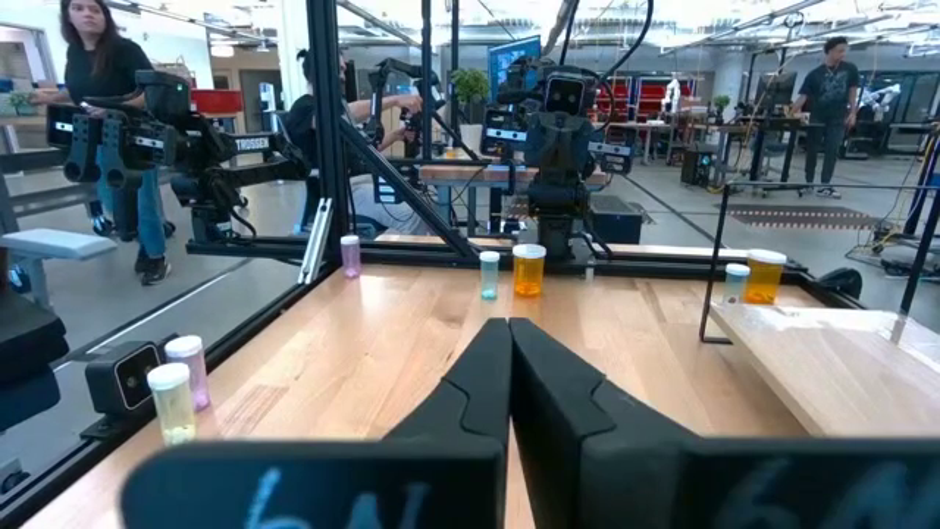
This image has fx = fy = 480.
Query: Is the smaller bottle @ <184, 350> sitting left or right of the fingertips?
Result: Left.
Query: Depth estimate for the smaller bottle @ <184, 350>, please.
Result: 39 centimeters.
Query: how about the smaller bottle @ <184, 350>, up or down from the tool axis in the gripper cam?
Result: Down.
